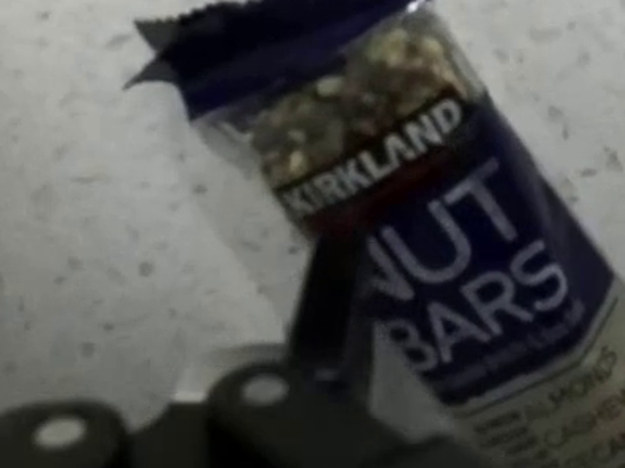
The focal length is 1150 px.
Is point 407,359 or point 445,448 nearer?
point 445,448

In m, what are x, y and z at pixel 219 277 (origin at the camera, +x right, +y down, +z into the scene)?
(-0.015, 0.007, 0.199)

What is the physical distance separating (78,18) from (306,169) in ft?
0.146

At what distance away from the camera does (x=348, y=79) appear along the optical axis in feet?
0.533

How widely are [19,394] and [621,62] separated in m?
0.121

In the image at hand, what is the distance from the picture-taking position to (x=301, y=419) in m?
0.111

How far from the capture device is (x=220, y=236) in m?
0.195

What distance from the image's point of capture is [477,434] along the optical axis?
18.4 centimetres

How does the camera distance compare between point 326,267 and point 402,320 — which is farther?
point 402,320

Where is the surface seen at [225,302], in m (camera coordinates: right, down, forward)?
(-0.014, 0.011, 0.201)

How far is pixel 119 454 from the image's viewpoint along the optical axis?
110 millimetres

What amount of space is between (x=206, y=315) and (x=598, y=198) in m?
0.070

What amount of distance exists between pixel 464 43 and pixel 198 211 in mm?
53

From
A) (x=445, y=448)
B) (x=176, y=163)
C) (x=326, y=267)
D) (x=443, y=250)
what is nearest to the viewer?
(x=445, y=448)

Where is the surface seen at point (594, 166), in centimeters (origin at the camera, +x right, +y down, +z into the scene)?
(4.4, -1.0, 17.8)

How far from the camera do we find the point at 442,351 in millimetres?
178

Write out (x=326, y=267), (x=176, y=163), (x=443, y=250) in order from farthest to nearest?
(x=176, y=163), (x=443, y=250), (x=326, y=267)

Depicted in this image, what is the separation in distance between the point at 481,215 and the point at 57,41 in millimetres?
72

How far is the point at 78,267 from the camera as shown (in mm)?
202

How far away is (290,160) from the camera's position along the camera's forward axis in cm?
17.0

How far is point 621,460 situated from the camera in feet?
0.590

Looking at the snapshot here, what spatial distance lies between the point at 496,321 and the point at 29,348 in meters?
0.085
